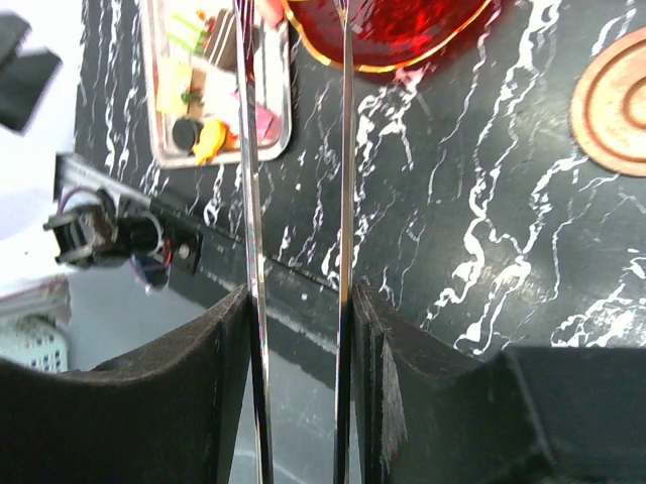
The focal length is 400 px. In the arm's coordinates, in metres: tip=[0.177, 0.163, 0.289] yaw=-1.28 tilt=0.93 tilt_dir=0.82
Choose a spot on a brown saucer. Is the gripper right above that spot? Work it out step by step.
Brown saucer: pixel (609, 101)
Going straight down, the gripper lands at: (470, 236)
Error right in the picture ≈ 0.101 m
Error up in the picture ≈ 0.112 m
Picture right, in the arm's axes = (cos(yaw), sin(yaw)) = (cos(-1.28), sin(-1.28)) = (0.287, -0.958)
Picture up, in the arm's axes = (-sin(yaw), cos(yaw)) = (0.958, 0.287)
Move = error right * picture right + error up * picture up = 0.101 * (0.287, -0.958) + 0.112 * (0.958, 0.287) = (0.136, -0.065) m
New position = tip + move = (0.177, 0.163) + (0.136, -0.065) = (0.313, 0.098) m
Distance to move = sqrt(0.136^2 + (-0.065)^2) = 0.151 m
Lined up (within 0.02 m)? 0.151 >= 0.02, so no
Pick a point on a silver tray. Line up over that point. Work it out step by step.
Silver tray: pixel (273, 83)
Going straight down, the gripper lands at: (470, 236)
Error right in the picture ≈ -0.233 m
Error up in the picture ≈ 0.172 m
Picture right, in the arm's axes = (cos(yaw), sin(yaw)) = (cos(-1.28), sin(-1.28)) = (0.287, -0.958)
Picture up, in the arm's axes = (-sin(yaw), cos(yaw)) = (0.958, 0.287)
Move = error right * picture right + error up * picture up = -0.233 * (0.287, -0.958) + 0.172 * (0.958, 0.287) = (0.098, 0.273) m
New position = tip + move = (0.177, 0.163) + (0.098, 0.273) = (0.275, 0.436) m
Distance to move = sqrt(0.098^2 + 0.273^2) = 0.290 m
Lined up before the move (within 0.02 m)? 0.290 >= 0.02, so no
